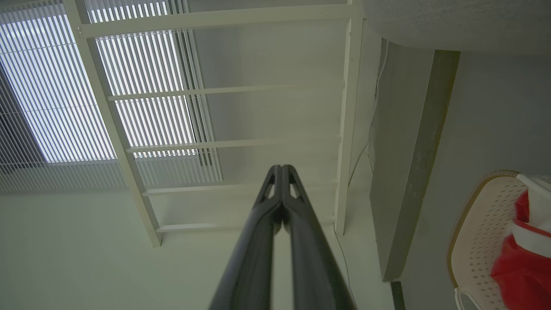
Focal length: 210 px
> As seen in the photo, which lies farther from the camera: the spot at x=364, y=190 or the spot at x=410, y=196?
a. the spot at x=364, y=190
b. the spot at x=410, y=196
a.
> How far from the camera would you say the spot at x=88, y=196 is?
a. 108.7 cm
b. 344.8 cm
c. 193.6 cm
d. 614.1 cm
a.
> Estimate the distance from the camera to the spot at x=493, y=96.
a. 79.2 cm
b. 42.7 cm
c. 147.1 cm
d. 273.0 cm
b.
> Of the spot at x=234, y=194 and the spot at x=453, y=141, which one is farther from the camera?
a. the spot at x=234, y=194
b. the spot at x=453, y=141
a.
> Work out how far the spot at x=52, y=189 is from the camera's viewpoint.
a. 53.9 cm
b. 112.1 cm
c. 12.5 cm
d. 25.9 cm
b.
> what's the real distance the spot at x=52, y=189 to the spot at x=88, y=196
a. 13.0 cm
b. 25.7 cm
b.
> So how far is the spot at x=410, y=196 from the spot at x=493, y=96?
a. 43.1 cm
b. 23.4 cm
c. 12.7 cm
a.
